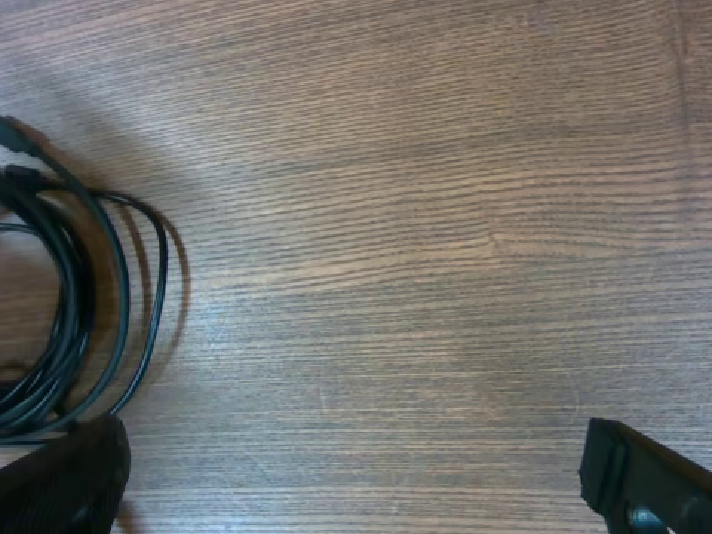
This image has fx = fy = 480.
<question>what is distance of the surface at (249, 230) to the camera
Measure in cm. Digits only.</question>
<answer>21.2</answer>
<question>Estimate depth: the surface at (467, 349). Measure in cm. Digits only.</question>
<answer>19.5</answer>
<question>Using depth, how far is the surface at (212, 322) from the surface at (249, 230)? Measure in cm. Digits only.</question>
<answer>4.4</answer>
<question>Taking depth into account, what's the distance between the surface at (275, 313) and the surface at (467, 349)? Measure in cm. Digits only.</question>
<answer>8.3</answer>
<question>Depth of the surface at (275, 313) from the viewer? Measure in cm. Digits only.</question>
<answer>21.0</answer>
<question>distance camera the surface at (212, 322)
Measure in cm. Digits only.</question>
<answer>21.5</answer>
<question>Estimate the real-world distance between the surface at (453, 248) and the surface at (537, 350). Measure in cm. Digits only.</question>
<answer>5.3</answer>
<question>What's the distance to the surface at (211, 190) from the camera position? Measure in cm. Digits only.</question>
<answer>21.6</answer>
